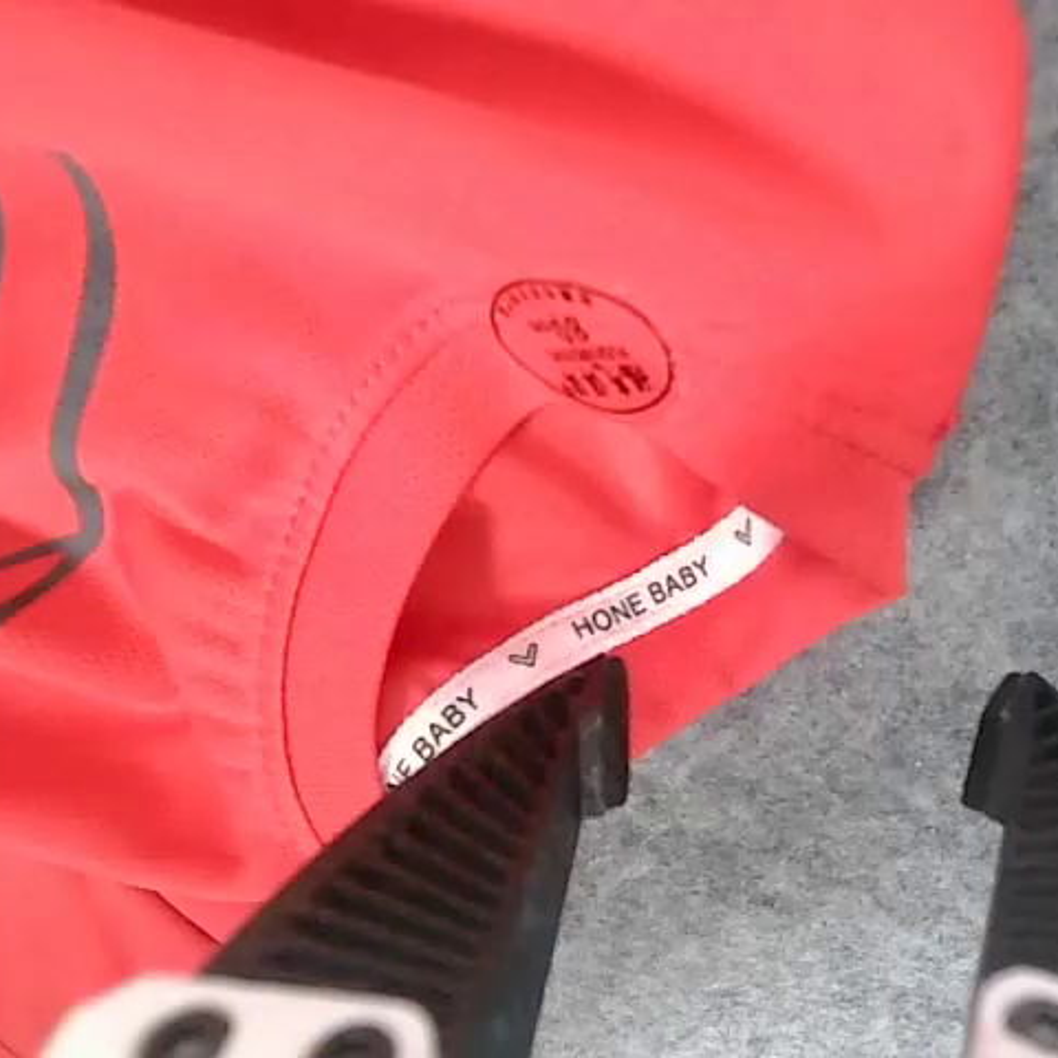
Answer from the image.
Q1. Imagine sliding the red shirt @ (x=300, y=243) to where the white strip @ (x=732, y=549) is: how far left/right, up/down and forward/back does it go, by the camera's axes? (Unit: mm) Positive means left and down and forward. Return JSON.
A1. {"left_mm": -62, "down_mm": 44, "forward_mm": 18}

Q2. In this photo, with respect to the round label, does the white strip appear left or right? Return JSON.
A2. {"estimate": "right"}

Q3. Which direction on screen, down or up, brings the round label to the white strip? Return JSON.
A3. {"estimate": "down"}

